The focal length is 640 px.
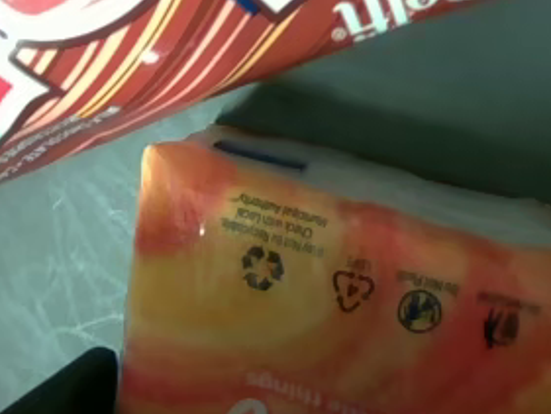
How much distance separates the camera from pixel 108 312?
106mm

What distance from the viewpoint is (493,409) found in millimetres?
70

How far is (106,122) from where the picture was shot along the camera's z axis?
8.1cm

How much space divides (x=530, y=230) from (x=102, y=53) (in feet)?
0.18

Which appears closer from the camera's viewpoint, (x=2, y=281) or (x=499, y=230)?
(x=499, y=230)

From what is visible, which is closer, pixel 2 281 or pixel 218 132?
pixel 218 132

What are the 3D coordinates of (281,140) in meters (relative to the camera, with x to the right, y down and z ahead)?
(0.001, -0.009, 0.089)

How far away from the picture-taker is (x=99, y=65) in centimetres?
7.3

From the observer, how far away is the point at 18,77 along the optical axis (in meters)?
0.07

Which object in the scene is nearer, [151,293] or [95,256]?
[151,293]

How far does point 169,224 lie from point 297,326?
18 millimetres

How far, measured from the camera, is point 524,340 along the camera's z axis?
0.07 metres

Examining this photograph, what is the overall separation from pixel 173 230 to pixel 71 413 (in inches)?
1.10

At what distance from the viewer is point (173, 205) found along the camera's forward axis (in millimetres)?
73

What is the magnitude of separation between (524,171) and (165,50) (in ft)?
0.17

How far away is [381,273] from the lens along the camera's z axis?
69mm

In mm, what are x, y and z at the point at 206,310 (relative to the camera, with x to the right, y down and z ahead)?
(-8, 12, 75)

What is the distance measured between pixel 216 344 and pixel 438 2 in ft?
0.15

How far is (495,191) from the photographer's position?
0.09 m

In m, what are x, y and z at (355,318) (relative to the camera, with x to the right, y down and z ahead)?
(0.009, 0.012, 0.071)

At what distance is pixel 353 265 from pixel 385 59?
3.2cm
